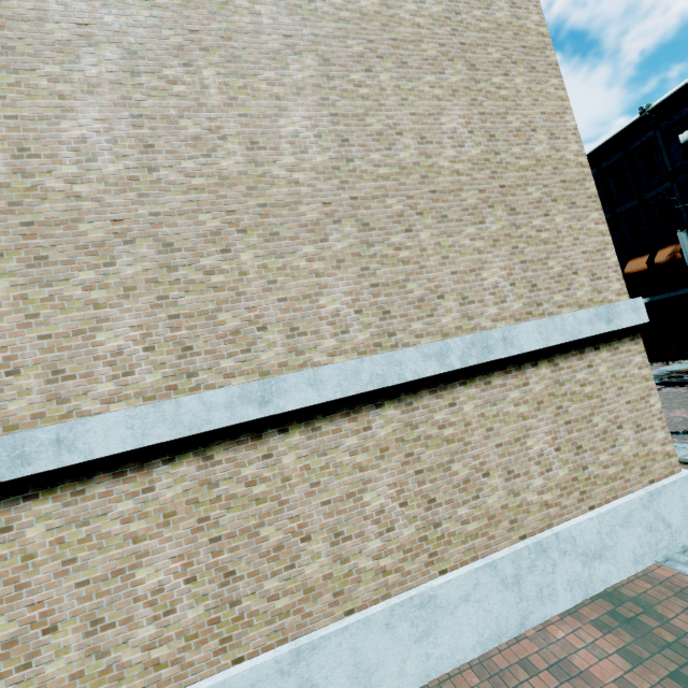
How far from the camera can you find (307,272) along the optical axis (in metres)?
4.08

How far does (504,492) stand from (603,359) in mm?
2519

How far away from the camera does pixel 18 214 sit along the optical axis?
3.41 meters

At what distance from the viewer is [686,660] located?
10.8ft

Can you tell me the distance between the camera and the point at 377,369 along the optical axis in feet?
13.2

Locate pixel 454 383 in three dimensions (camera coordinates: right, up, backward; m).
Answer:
(1.40, -0.50, -4.36)

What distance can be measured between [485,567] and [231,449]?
3.22 metres

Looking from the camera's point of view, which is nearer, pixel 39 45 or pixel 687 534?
pixel 39 45

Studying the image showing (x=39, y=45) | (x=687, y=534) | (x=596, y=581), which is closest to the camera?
(x=39, y=45)

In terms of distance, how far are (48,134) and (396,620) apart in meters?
6.28

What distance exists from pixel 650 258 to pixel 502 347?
74.6 ft

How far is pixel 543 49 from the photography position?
5.62 meters

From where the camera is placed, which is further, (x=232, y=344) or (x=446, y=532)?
(x=446, y=532)

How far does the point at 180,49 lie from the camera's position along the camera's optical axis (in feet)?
13.3

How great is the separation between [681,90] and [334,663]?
26.5 m

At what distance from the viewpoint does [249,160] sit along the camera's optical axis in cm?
409

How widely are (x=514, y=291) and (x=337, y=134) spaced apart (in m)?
3.17

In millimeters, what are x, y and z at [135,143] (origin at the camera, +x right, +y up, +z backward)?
(-2290, 2207, -3787)

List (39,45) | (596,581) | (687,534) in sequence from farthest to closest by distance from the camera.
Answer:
1. (687,534)
2. (596,581)
3. (39,45)

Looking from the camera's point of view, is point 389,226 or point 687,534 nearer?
point 389,226

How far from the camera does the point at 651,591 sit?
4172mm

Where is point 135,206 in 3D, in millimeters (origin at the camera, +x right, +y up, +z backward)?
(-2235, 1472, -3695)

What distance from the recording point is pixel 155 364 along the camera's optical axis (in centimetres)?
353
